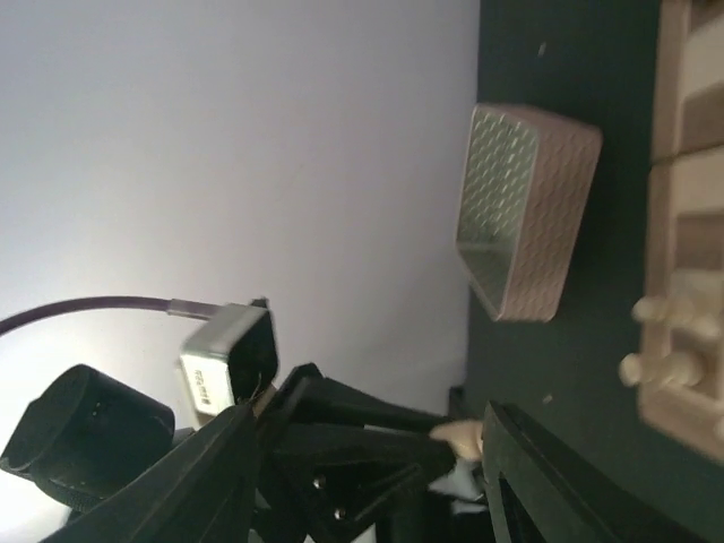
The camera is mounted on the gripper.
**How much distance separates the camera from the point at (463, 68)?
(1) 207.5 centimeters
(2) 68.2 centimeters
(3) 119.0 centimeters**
2

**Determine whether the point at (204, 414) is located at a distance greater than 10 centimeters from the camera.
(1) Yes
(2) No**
1

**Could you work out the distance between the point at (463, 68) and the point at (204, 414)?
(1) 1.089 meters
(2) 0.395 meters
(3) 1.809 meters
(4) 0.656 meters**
4

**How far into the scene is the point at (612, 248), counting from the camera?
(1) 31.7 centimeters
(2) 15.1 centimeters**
1

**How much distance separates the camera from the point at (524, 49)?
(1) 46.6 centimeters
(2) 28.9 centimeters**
1

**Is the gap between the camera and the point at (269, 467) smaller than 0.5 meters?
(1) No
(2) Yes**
2

